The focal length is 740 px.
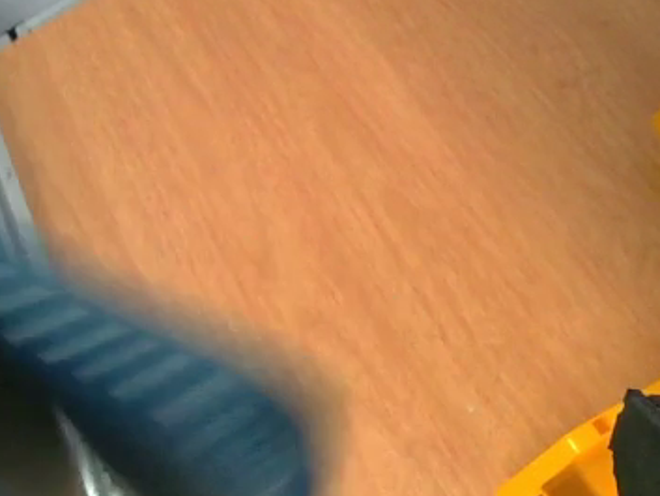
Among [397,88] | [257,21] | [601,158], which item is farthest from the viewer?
[257,21]

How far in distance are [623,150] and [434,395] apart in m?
0.196

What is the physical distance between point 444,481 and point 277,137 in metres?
0.252

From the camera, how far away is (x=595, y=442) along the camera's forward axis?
1.140 feet

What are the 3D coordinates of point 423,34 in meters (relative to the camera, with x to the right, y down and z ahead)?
(0.069, -0.158, 0.538)

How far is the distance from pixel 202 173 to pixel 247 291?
0.099 meters

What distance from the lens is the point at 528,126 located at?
0.496 meters

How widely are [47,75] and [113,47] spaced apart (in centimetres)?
6.1

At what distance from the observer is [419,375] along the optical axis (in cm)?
44.9

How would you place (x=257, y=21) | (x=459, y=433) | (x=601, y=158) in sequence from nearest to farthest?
(x=459, y=433), (x=601, y=158), (x=257, y=21)

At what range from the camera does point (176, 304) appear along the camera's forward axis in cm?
49.4

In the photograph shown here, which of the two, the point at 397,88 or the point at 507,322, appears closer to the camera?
the point at 507,322

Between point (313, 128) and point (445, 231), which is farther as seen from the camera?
point (313, 128)

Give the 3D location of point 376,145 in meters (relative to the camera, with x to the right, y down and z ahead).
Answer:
(0.032, -0.072, 0.511)

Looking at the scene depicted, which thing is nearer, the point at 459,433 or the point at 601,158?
the point at 459,433

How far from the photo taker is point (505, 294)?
1.501 feet

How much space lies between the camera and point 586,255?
45.8 centimetres

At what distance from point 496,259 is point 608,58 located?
0.164 m

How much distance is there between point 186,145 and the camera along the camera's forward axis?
541 millimetres

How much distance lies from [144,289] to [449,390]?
0.694 feet

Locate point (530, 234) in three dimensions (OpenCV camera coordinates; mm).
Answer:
(123, -9, 469)

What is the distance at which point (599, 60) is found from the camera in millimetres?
504

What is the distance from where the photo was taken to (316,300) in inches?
18.81
